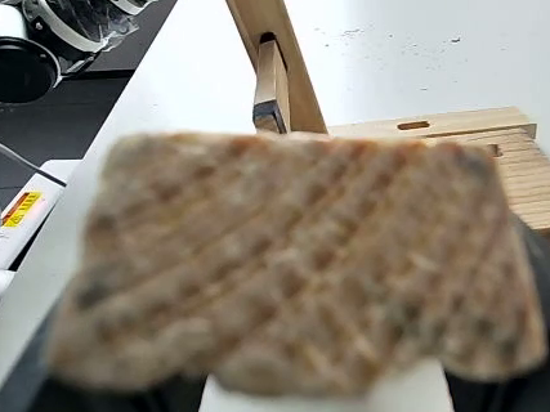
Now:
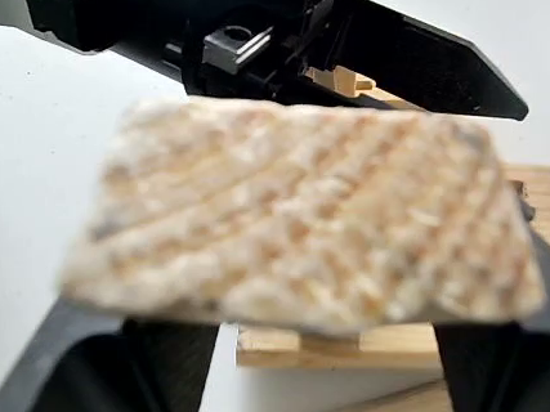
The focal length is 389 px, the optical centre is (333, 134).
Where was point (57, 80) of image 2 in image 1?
hidden
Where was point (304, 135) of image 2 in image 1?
moved
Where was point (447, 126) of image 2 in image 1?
moved
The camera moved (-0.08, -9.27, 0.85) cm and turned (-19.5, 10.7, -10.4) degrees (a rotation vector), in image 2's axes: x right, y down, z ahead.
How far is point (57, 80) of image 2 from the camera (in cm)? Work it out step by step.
Same point in image 1: hidden, so can't triangulate
Depth: about 30.6 cm
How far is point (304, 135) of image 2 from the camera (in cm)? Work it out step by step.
Same point in image 1: it moved, so can't triangulate
Depth: about 6.5 cm
